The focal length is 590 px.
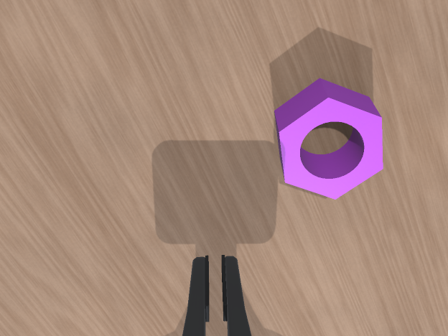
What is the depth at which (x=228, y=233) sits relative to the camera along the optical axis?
0.727ft

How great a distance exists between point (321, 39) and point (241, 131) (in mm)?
41

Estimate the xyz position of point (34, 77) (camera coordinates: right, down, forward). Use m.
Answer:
(-0.061, -0.029, 0.190)

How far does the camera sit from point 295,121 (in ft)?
0.592

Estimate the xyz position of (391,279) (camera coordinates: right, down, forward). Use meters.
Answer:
(0.067, 0.044, 0.234)

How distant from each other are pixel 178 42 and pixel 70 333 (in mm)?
133

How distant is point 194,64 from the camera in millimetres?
189

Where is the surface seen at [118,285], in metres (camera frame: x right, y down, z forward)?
(-0.042, 0.047, 0.233)

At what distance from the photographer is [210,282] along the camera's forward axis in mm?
233

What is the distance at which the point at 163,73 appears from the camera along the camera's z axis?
0.623ft

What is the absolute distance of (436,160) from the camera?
8.17 inches

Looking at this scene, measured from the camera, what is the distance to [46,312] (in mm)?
239

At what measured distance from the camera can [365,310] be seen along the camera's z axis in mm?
242

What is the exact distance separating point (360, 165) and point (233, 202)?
0.164 ft

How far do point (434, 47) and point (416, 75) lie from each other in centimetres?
1.0

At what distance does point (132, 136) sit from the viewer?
7.91 inches
